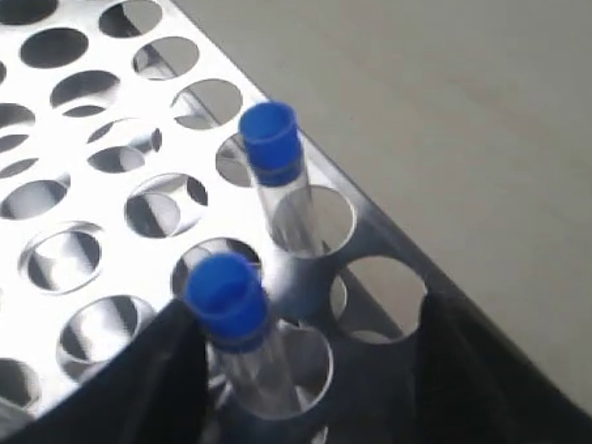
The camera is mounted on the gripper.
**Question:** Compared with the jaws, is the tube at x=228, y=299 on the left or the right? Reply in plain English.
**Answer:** From what I can see, left.

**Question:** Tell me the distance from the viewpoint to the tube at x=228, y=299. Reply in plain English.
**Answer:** It's about 10.5 centimeters away.

